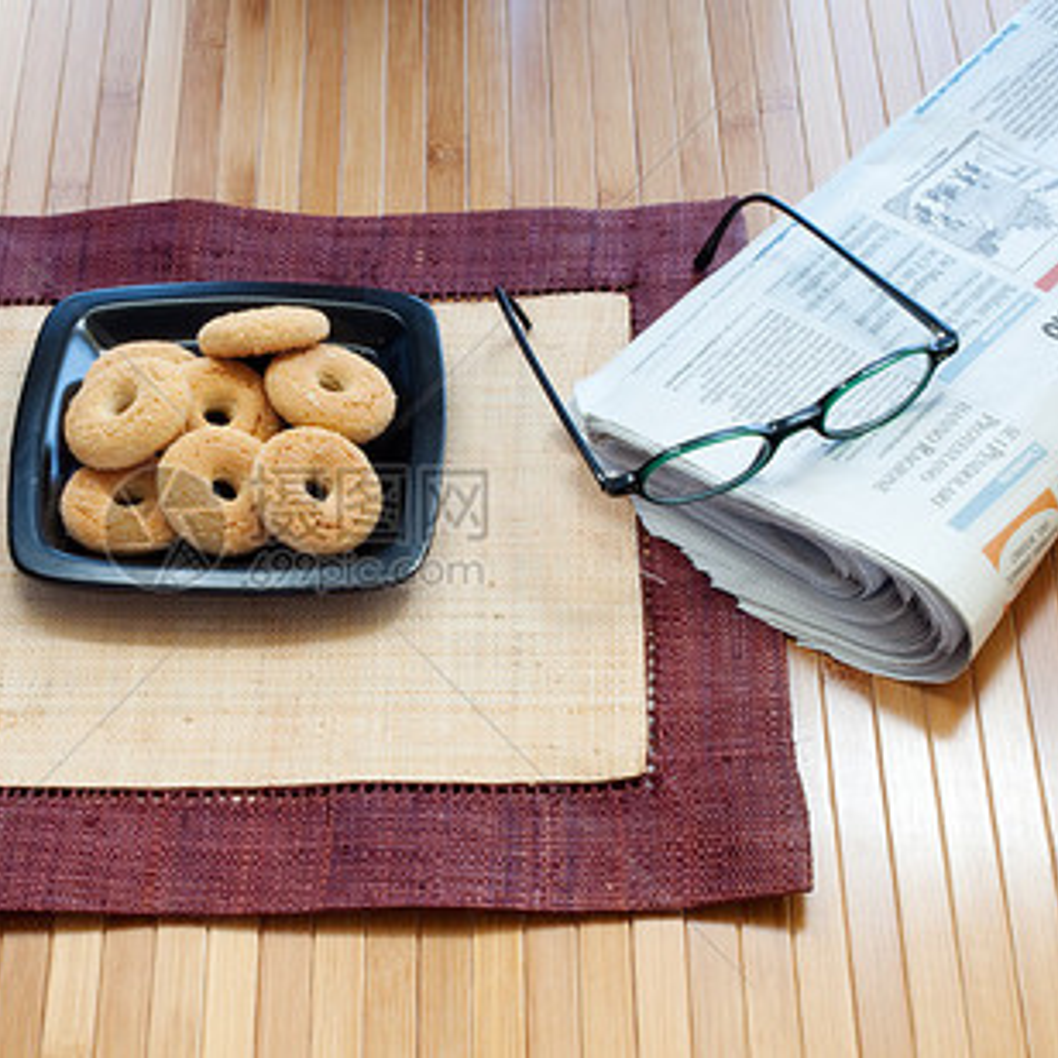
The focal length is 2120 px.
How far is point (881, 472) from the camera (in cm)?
70.2
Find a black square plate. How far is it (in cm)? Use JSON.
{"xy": [183, 321], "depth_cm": 74.0}
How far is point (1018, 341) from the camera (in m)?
0.729
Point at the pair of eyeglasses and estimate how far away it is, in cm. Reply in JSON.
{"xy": [760, 437], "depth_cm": 70.7}
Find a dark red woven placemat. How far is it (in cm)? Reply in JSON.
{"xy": [63, 839], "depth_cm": 67.4}
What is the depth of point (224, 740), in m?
0.687
